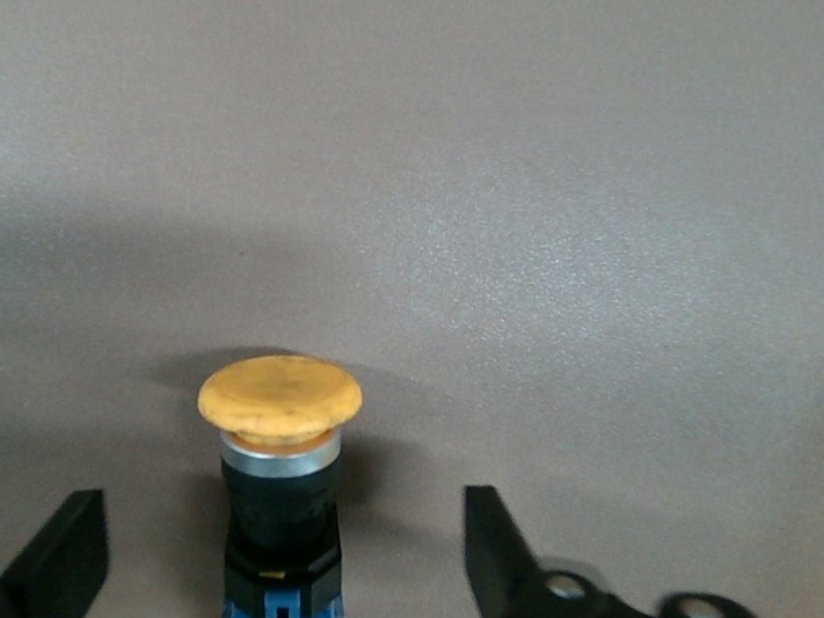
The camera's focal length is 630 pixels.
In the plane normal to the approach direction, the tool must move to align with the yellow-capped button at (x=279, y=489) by 0.0 centimeters left and 1.3 centimeters up.
